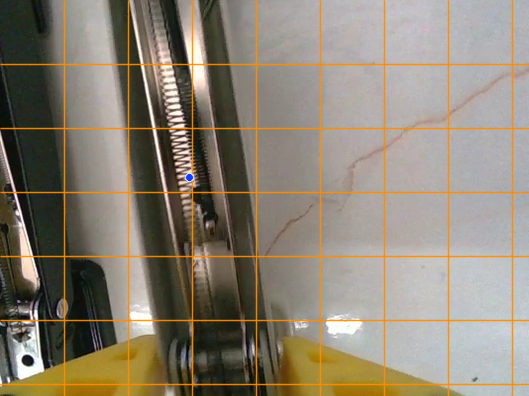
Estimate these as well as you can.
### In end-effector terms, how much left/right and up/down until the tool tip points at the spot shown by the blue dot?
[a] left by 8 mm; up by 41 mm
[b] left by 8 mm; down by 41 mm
a

